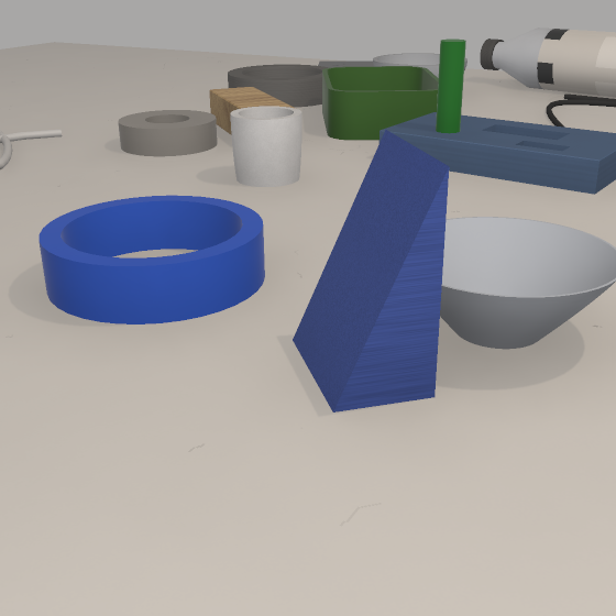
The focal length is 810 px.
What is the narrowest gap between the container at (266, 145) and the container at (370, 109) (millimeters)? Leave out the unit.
97
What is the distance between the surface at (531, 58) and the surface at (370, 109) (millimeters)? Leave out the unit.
260
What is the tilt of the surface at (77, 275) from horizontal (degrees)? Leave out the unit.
90
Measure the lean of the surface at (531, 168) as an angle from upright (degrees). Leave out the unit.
0
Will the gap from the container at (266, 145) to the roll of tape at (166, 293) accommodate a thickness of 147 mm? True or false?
False
